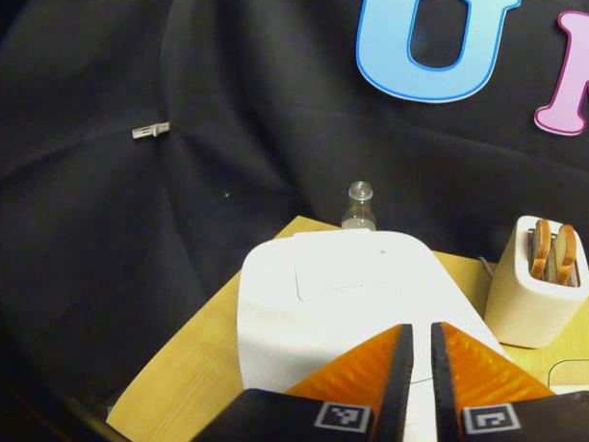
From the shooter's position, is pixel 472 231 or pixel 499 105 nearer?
pixel 499 105

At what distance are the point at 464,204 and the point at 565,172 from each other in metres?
0.238

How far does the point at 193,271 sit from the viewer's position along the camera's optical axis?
36.21 inches

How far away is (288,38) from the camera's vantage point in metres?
0.553

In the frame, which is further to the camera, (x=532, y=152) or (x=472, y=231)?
(x=472, y=231)

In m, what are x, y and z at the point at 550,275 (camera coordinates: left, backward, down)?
(-0.345, -0.317, 0.104)

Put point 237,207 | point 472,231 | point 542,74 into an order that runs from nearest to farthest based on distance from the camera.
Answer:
point 542,74 < point 472,231 < point 237,207

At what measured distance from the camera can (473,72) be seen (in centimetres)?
43.3

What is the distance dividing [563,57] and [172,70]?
0.887m

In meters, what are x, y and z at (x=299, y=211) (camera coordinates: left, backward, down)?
(-0.013, -0.760, -0.026)

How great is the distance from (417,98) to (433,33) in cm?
15.4

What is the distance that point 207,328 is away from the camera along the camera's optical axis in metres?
0.481

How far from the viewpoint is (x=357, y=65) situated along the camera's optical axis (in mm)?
526

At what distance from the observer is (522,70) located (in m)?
0.382

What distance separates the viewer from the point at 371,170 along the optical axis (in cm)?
62.3

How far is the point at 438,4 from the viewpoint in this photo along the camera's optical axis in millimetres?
393

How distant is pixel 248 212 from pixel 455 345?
748mm

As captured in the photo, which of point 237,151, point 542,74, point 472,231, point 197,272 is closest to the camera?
point 542,74

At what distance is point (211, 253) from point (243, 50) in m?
0.617

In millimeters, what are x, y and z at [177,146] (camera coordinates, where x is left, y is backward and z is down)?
(331, -772, -202)

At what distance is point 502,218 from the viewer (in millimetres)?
548

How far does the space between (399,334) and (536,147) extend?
0.560 m
